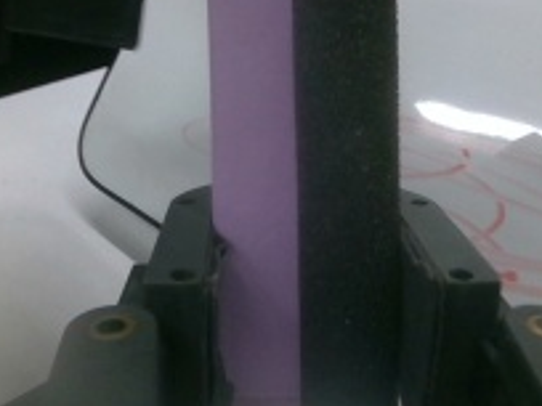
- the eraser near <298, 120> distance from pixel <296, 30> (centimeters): 1.2
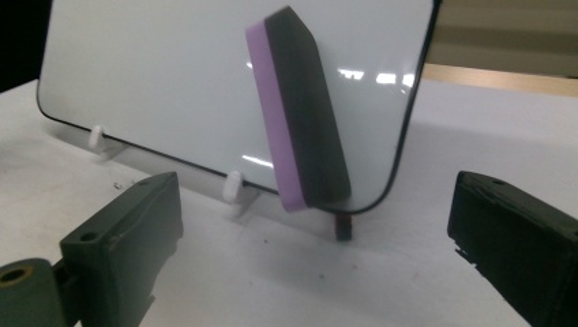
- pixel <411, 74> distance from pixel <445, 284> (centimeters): 12.6
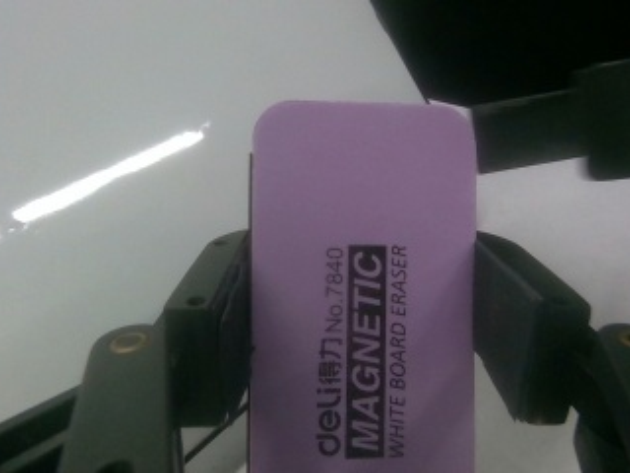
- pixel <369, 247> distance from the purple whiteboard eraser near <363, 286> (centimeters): 0.8
